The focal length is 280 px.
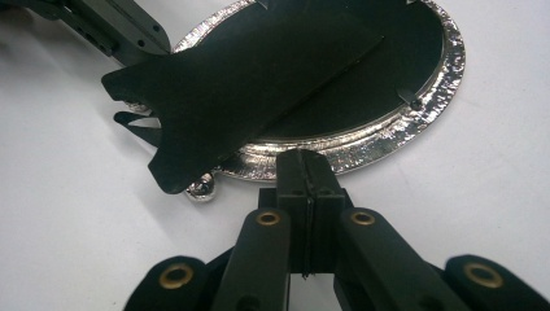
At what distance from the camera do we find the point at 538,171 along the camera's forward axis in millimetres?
125

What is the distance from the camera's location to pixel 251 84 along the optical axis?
11.5 centimetres

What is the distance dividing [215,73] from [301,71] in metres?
0.037

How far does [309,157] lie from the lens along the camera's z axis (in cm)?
9.0

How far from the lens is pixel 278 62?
0.416ft

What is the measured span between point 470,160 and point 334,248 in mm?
94

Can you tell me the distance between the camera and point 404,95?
0.394 feet

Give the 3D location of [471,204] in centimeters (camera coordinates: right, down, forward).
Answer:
(8.2, 2.0, 11.6)

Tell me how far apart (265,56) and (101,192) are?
0.091 meters

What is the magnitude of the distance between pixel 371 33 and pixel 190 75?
101 millimetres

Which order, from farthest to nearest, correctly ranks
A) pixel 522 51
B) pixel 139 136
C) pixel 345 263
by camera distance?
1. pixel 522 51
2. pixel 139 136
3. pixel 345 263

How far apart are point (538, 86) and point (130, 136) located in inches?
8.42

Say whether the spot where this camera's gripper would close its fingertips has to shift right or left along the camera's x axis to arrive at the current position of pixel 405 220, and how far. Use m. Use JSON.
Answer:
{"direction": "right", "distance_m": 0.043}

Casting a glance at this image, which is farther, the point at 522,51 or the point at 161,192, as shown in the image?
the point at 522,51

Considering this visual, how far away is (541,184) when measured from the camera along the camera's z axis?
122mm

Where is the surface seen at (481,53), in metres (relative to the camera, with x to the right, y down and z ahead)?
(0.123, -0.060, 0.166)

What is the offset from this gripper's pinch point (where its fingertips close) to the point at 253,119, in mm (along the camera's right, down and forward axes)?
(-16, -19, -11)

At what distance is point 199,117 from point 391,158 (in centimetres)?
7.7

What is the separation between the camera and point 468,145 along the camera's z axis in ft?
0.430

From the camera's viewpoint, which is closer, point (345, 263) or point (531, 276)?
point (345, 263)

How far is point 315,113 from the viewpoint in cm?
10.9

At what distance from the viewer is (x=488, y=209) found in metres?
0.115

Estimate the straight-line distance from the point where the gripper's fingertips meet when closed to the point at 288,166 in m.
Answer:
0.027

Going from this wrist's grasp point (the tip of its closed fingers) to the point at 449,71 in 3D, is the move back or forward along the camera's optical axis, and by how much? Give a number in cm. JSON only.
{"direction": "forward", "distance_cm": 2.1}

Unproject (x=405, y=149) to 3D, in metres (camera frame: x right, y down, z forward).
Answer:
(0.057, -0.002, 0.122)

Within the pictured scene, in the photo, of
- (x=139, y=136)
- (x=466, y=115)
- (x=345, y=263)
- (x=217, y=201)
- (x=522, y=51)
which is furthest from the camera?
(x=522, y=51)

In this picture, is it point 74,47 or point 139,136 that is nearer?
point 139,136
